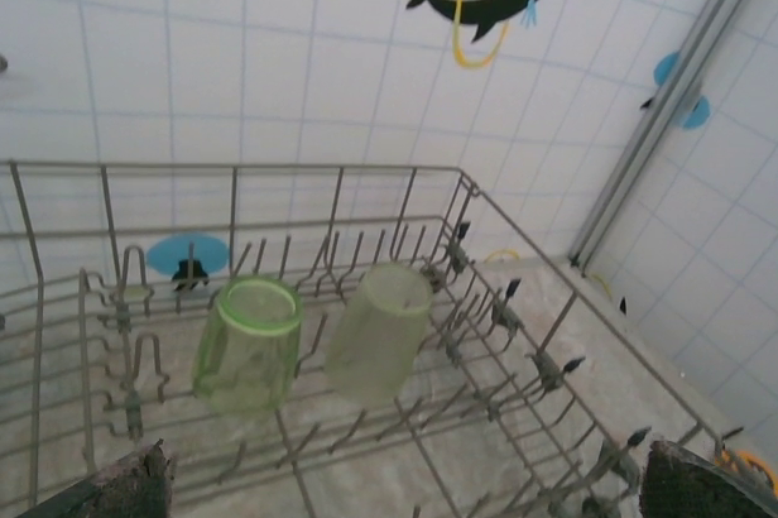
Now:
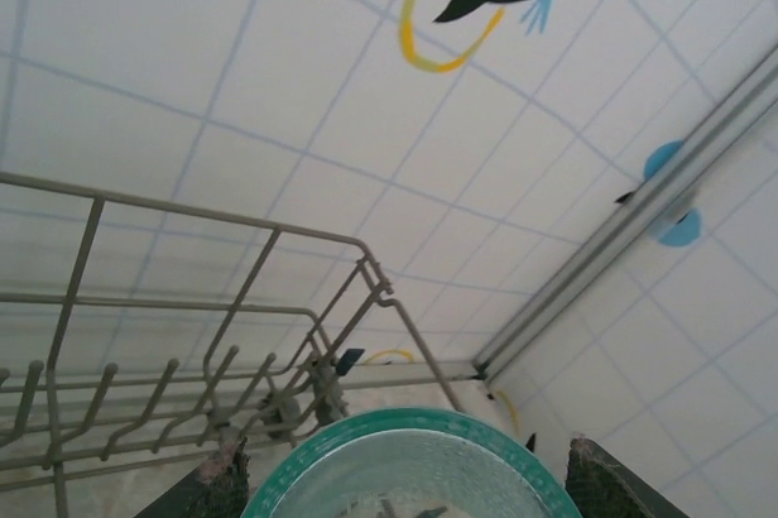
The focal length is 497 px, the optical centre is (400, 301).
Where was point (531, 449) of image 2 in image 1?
[623, 310]
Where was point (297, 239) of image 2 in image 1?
[424, 177]
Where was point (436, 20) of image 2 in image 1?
[472, 41]
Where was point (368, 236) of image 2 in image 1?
[463, 168]
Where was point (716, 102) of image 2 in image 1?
[697, 15]
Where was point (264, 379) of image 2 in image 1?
[422, 264]
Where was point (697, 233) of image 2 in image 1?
[708, 113]
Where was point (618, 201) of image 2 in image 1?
[643, 107]
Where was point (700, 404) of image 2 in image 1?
[733, 237]
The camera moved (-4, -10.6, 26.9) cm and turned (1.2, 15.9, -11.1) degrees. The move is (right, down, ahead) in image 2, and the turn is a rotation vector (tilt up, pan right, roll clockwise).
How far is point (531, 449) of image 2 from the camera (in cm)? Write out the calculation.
Same point in image 1: (623, 310)
Lens distortion: small
Without the rotation = (623, 310) rotated by (-1.2, -15.9, 11.1) degrees = (467, 346)
Shift in y = 346 - 449 = -103 px
Pixels from centre = 346 - 301 = 45 px
Depth = (focal length * move down - pixels from centre * move ahead) / shift = (497 * (-10.6) - 45 * 26.9) / (-103) = (-5268.2 - 1210.5) / (-103) = -6478.7 / (-103) = 62.9 cm
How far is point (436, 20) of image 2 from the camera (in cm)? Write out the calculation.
Same point in image 1: (472, 41)
Lens distortion: small
Without the rotation = (472, 41) rotated by (-1.2, -15.9, 11.1) degrees = (381, 63)
Shift in x = 381 - 436 = -55 px
Pixels from centre = 381 - 400 = -19 px
Depth = (focal length * move right - pixels from centre * move ahead) / shift = (497 * (-4) - (-19) * 26.9) / (-55) = (-1988 - (-511.1)) / (-55) = -1476.9 / (-55) = 26.9 cm
